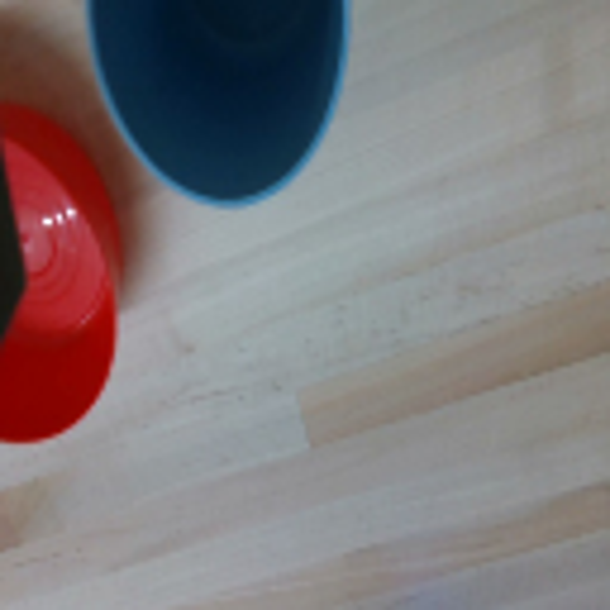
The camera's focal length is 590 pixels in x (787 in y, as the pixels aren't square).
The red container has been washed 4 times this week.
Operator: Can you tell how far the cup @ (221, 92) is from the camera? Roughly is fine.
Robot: 0.24 m.
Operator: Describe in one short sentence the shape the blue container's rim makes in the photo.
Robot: The visible part of the rim makes a rounded, oval curve.
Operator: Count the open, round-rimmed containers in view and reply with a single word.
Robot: Two
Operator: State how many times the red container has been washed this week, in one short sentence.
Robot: The red container has been washed 4 times this week.
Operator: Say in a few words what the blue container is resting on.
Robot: A light wooden surface
